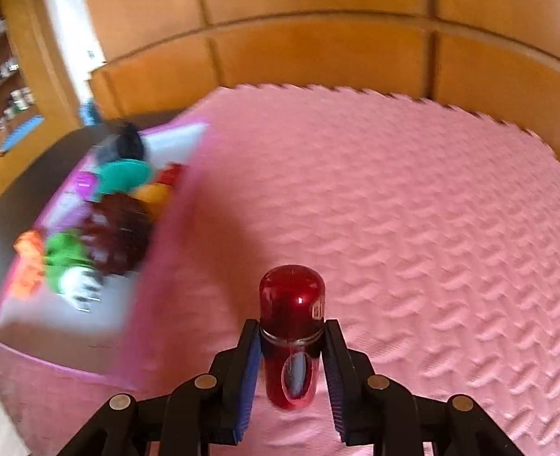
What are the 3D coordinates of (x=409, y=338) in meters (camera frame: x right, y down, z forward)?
(0.075, 0.063, 0.144)

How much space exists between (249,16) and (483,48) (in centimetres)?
36.7

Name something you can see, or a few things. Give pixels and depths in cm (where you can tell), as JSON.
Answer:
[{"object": "glossy red capsule-shaped bottle", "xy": [292, 299], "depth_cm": 9.9}, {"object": "box", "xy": [158, 253]}, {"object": "pink foam mat", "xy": [412, 229], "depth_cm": 19.9}]

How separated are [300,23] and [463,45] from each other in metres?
0.248

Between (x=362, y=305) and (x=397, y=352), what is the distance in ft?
0.120

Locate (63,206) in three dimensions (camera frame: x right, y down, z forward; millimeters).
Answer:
(-268, -32, 278)

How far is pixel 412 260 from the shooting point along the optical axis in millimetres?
181

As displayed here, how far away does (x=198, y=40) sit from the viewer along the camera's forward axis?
1.477 ft

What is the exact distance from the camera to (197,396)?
67 mm

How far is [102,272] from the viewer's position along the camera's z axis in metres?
0.179

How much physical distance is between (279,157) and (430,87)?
0.916 ft

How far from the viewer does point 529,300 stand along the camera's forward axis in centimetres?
13.9

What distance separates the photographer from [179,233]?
0.757 feet

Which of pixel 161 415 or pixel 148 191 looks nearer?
pixel 161 415

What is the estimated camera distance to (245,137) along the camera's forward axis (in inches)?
13.02

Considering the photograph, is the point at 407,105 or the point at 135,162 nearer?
the point at 135,162

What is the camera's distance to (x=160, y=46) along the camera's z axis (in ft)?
1.591

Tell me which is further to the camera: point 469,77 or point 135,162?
point 469,77
